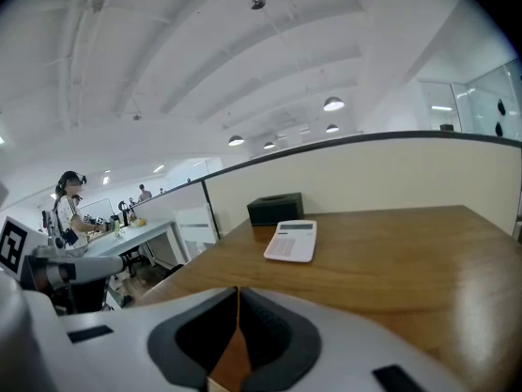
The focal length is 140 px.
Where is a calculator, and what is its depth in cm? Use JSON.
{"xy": [292, 240], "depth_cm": 36.3}
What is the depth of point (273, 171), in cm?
58.7
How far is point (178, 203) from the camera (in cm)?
107.6
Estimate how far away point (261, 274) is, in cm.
30.5
